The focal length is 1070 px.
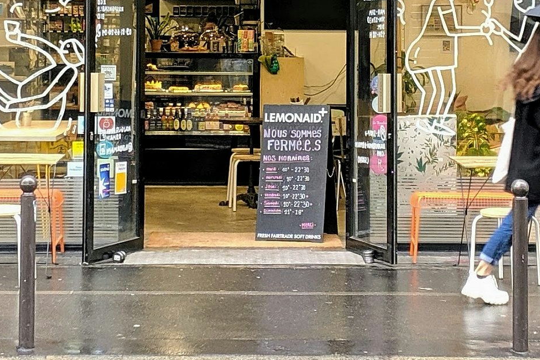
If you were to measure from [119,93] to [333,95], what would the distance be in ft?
20.0

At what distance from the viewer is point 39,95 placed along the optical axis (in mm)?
9438

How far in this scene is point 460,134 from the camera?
965 cm

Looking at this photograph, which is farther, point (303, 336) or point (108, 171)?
point (108, 171)

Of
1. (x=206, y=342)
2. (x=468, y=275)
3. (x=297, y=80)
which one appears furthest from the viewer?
(x=297, y=80)

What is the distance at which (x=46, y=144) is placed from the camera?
953 cm

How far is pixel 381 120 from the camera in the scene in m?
9.00

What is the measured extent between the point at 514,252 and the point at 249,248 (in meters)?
3.67

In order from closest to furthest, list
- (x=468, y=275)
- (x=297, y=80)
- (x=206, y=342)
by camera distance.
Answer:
(x=206, y=342), (x=468, y=275), (x=297, y=80)

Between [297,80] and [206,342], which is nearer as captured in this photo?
[206,342]

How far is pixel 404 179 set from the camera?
967 centimetres

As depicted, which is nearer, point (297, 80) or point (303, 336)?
point (303, 336)

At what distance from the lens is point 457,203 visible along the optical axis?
9.42m

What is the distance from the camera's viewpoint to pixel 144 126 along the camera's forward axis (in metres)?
13.4

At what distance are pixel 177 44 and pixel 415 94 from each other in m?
5.13

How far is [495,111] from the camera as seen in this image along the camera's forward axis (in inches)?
380

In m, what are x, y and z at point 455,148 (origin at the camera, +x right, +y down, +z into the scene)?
(1.67, -0.29, 9.66)

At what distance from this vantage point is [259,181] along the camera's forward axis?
34.5ft

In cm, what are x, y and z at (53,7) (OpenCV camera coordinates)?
(-193, -153, 937)

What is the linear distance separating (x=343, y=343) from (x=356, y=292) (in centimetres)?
142

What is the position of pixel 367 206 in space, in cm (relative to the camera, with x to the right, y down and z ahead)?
(84, 23, 933)

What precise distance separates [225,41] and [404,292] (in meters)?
6.65

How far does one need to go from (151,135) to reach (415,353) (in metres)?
8.07
